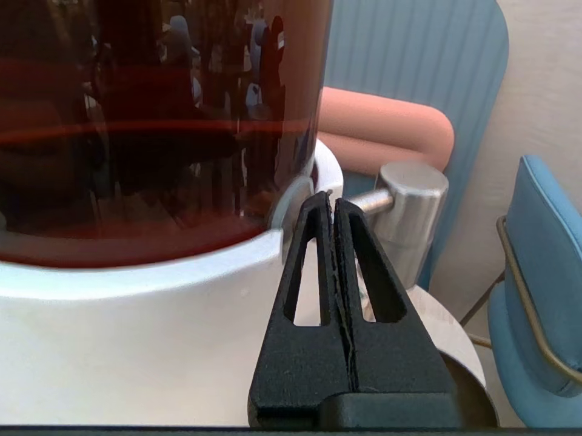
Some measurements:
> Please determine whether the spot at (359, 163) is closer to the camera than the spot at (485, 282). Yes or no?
yes
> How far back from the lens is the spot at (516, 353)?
0.831 meters
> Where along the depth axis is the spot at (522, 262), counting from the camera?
0.812 meters
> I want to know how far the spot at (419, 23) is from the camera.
0.893 meters
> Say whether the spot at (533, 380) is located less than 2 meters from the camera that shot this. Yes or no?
yes
